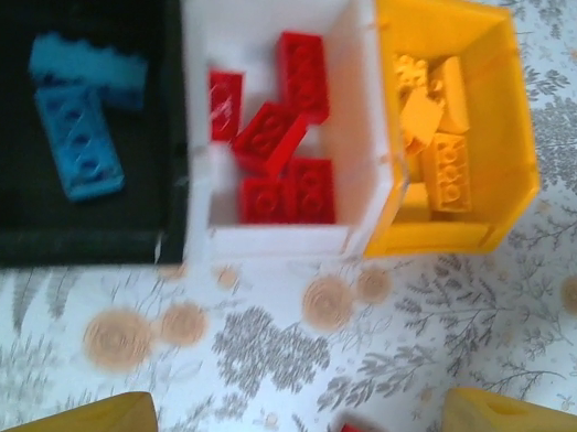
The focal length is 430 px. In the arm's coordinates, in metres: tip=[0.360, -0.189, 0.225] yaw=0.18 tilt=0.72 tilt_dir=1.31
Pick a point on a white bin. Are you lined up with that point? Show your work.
White bin: at (278, 240)
Spot straight below the gripper: (189, 358)
Gap right in the picture: about 0.048 m
Gap up in the picture: about 0.074 m
Picture right, in the arm's axes = (cos(yaw), sin(yaw)) = (cos(0.18), sin(0.18)) = (0.984, 0.179)
Picture up, in the arm's axes = (-sin(yaw), cos(yaw)) = (-0.179, 0.984)
Move = gap right * picture right + gap up * picture up = 0.048 * (0.984, 0.179) + 0.074 * (-0.179, 0.984) = (0.034, 0.081) m
Target = tip + move = (0.360, -0.189) + (0.034, 0.081) = (0.394, -0.108) m
Distance to move = sqrt(0.034^2 + 0.081^2) = 0.088 m
Lined up (within 0.02 m)? 0.088 >= 0.02, so no
